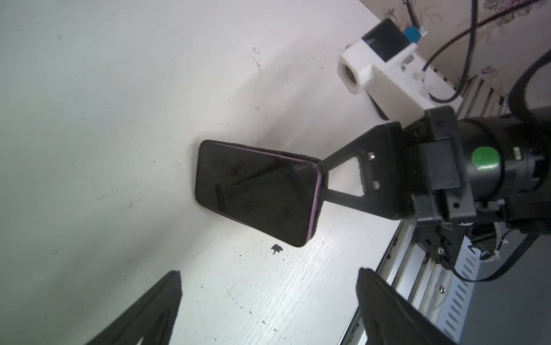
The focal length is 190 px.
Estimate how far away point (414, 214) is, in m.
0.12
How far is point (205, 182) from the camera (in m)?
0.23
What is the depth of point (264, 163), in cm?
18.5
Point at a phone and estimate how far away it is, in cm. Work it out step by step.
Position in the image: (259, 186)
Opposite edges: (250, 226), (266, 149)
Apparent size = sqrt((266 - 250)^2 + (226 - 149)^2) = 79 px
True size: about 7.2 cm
Distance from the camera = focal length * true size / apparent size = 190 * 7.2 / 79 = 17.3 cm
